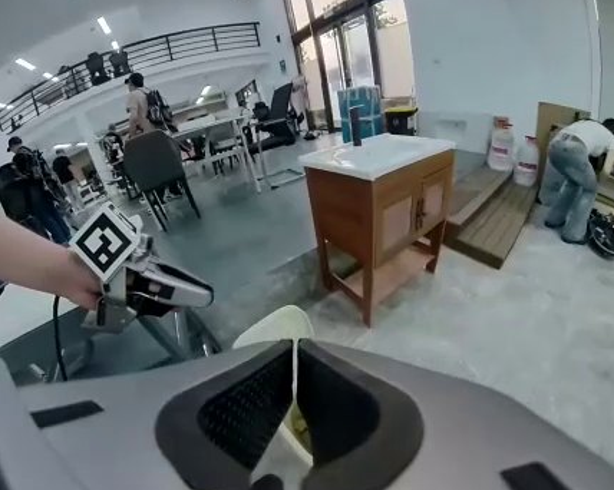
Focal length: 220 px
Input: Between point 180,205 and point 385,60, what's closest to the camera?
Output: Point 180,205.
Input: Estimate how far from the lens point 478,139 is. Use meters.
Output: Around 2.12 m.
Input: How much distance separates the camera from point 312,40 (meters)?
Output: Around 3.80 m.
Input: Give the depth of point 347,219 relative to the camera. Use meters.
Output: Around 0.80 m.
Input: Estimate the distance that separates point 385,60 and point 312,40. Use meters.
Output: Around 2.12 m.
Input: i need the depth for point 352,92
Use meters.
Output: Around 2.47 m.
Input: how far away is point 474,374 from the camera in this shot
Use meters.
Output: Around 0.71 m.
